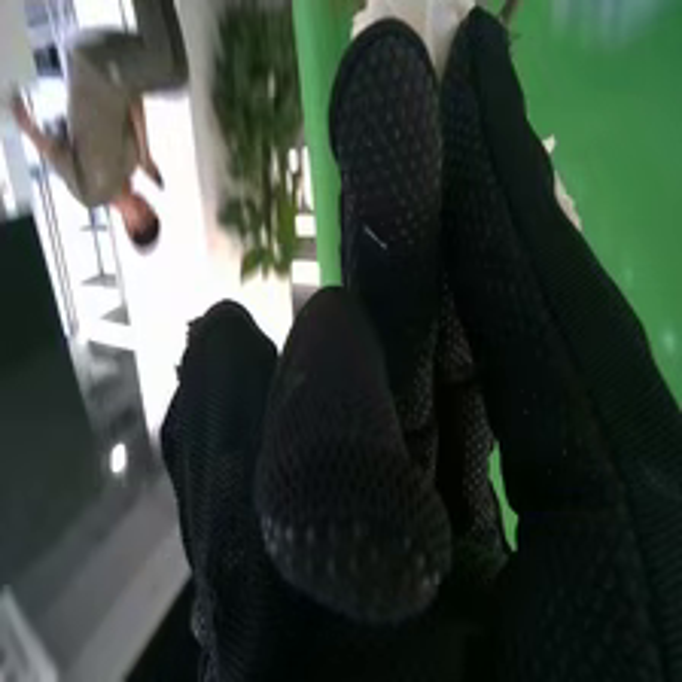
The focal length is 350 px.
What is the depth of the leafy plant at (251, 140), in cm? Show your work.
Physical span ≈ 55.7 cm
Opposite edges: (226, 140), (296, 140)
Apparent span = 296 − 226 = 70 px
Distance = focal length × physical span / apparent span = 350 × 55.7 / 70 = 278.5 cm
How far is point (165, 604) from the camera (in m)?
2.42
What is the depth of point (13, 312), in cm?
59.9
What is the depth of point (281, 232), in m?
2.87
